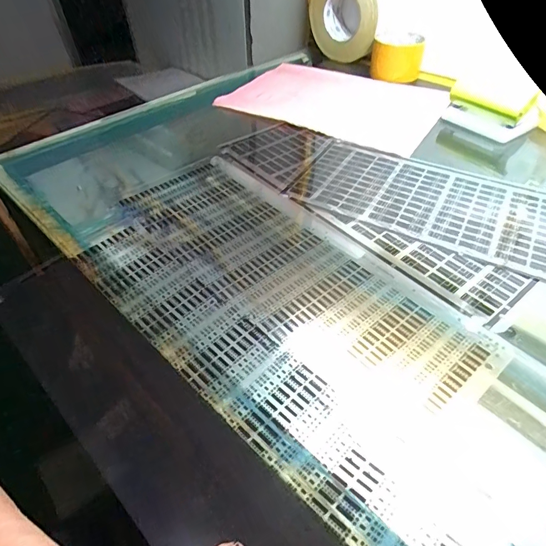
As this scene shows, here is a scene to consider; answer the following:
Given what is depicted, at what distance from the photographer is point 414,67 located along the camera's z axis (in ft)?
2.051

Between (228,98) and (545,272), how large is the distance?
0.464 metres

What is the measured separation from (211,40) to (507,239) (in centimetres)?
115.6

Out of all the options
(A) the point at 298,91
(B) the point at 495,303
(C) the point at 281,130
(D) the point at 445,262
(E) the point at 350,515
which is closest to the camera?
(E) the point at 350,515

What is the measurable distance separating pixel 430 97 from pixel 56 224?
0.591 meters

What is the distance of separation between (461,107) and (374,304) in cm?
39.1

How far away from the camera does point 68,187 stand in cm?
56.2

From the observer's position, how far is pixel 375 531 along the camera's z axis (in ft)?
0.630

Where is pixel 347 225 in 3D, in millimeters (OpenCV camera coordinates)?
(72, -46, 376)

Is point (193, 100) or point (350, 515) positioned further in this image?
point (193, 100)

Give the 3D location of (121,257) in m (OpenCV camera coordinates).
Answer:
(-0.136, -0.014, 0.347)

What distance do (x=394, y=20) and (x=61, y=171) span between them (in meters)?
0.746

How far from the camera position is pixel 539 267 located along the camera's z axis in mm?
332

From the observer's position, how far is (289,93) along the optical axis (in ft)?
1.976

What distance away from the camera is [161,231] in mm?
371

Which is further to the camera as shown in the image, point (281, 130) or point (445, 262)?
point (281, 130)

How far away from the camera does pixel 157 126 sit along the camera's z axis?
23.18 inches

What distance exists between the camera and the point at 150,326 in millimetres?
294

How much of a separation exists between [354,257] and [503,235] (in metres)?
0.146

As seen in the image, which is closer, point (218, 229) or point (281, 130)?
point (218, 229)

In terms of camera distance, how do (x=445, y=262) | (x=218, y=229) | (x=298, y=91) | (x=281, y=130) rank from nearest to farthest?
(x=445, y=262) → (x=218, y=229) → (x=281, y=130) → (x=298, y=91)

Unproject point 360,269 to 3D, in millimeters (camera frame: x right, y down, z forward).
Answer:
(75, -3, 334)

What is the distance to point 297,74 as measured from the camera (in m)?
0.623
